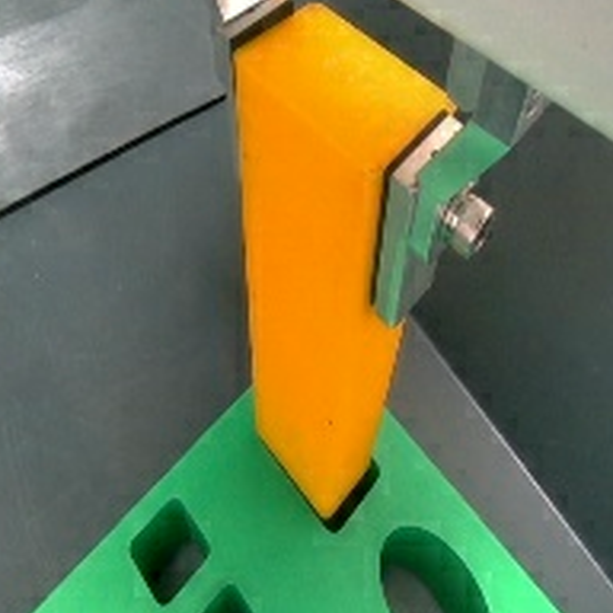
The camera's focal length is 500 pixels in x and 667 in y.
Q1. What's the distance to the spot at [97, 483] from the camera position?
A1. 27.6 cm

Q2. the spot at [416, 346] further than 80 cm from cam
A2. no

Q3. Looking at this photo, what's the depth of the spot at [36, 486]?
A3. 27.3 cm

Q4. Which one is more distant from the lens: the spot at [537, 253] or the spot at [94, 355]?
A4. the spot at [94, 355]

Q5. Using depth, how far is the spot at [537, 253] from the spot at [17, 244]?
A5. 33.6 cm

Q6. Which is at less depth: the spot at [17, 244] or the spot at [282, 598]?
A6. the spot at [282, 598]

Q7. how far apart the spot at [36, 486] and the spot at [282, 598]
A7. 15.4 cm

